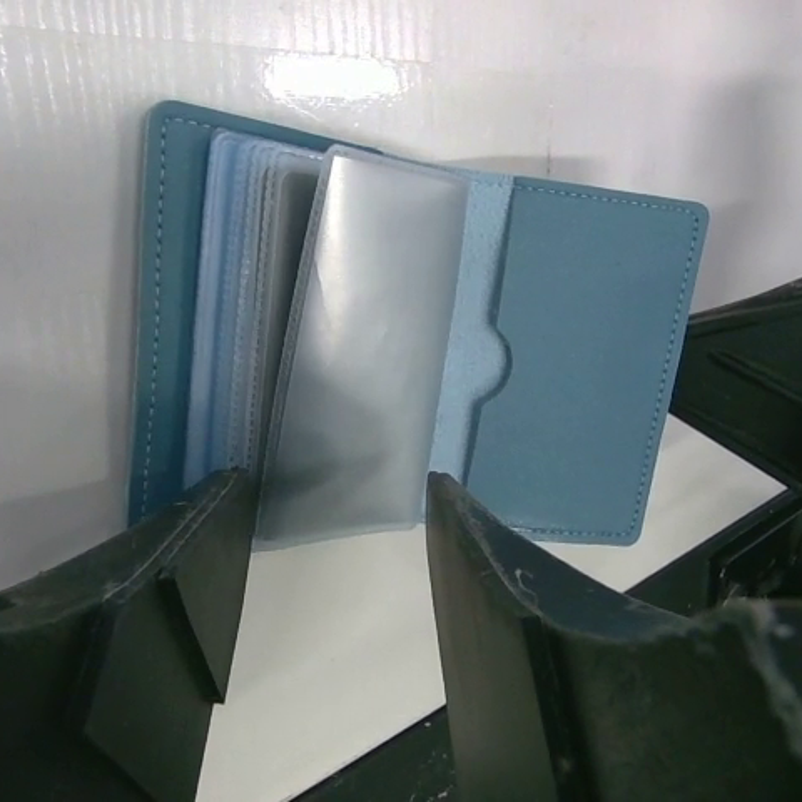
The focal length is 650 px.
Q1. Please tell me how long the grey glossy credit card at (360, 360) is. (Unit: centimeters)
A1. Roughly 9.3 cm.

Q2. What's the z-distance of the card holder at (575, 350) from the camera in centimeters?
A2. Estimated at 17.1 cm.

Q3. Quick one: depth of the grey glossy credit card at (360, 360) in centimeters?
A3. Looks like 15.3 cm.

